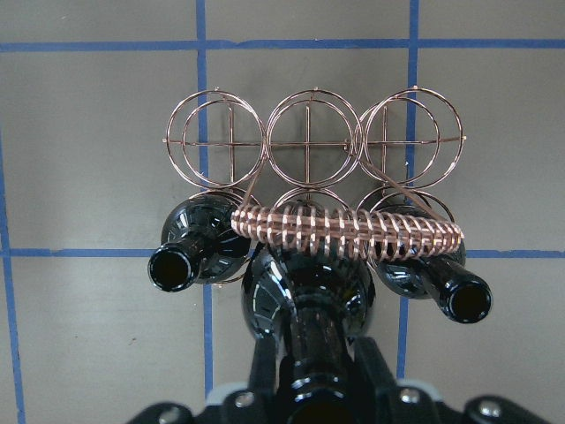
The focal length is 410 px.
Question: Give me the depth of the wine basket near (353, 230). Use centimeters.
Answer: 16.3 centimeters

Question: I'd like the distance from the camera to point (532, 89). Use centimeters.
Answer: 46.0 centimeters

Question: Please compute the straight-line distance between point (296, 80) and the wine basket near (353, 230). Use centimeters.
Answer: 33.8 centimeters

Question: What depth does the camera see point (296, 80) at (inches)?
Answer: 18.2 inches

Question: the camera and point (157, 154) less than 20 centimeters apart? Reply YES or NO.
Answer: NO

